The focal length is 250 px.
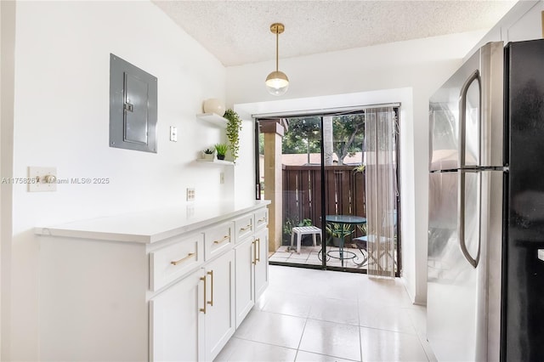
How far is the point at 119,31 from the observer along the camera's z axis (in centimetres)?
160

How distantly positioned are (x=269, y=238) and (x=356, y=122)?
6.23 ft

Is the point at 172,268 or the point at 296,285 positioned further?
the point at 296,285

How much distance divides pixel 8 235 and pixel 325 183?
283cm

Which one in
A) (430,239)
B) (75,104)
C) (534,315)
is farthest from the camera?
(430,239)

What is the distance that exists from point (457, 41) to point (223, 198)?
2698 millimetres

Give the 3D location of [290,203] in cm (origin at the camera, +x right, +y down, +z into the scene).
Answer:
(25, 31, 343)

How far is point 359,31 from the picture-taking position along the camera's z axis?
224 cm

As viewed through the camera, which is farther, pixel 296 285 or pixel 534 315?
pixel 296 285

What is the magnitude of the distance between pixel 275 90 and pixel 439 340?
1958 mm

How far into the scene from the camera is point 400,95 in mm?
2598

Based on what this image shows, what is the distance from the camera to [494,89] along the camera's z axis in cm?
100

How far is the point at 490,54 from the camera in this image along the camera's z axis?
3.30ft

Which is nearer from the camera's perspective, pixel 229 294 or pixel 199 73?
pixel 229 294

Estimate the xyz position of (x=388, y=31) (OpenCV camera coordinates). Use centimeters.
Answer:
(102, -132, 223)

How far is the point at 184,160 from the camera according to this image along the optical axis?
2221 millimetres

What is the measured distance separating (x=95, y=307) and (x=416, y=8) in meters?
2.76

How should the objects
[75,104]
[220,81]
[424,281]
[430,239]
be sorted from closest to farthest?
[75,104] → [430,239] → [424,281] → [220,81]

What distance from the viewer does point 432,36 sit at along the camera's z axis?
2299 mm

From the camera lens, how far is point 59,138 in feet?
4.16

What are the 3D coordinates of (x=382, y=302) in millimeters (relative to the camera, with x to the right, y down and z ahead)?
(1031, 1134, 2346)

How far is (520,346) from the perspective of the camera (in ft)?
3.26

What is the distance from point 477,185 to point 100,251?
1612mm
